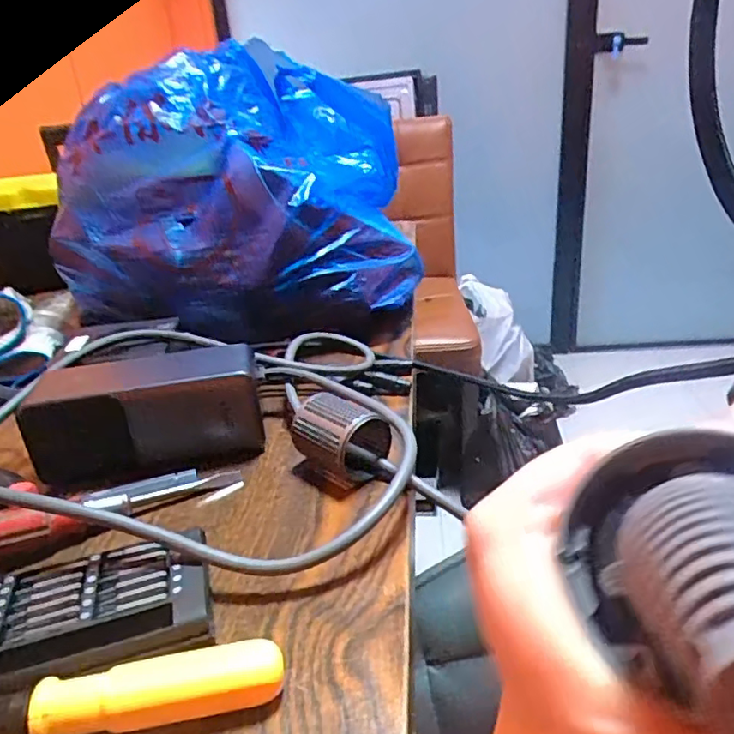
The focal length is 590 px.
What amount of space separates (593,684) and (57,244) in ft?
1.714

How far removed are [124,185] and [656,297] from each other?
2239 millimetres

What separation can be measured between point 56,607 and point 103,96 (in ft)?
1.305

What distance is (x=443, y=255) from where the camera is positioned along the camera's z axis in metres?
1.700

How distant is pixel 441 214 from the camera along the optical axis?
156.3cm

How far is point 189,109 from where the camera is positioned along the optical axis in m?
0.475

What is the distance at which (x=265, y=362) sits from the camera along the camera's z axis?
1.290ft

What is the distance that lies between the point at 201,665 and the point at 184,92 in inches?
17.18

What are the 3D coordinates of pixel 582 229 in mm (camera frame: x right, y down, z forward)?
(742, -474, 2045)

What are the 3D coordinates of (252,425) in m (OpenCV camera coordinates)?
(-0.068, 0.035, 0.351)

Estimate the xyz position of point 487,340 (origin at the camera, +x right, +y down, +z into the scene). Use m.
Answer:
(0.326, -0.071, 1.609)

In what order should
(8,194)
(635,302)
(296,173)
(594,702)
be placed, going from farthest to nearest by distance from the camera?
1. (635,302)
2. (8,194)
3. (296,173)
4. (594,702)

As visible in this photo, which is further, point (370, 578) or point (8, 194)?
point (8, 194)

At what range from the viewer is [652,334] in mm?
2320

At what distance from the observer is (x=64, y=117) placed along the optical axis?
155.8 cm

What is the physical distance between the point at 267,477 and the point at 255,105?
0.368 m

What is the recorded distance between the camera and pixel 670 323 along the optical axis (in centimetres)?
233.4

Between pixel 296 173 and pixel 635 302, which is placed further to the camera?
pixel 635 302

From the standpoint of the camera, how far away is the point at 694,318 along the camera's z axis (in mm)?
2354

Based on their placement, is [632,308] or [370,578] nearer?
[370,578]

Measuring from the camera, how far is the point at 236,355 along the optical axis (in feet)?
1.181

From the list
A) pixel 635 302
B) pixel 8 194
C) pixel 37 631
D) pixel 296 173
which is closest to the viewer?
pixel 37 631

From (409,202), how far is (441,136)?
0.574 ft
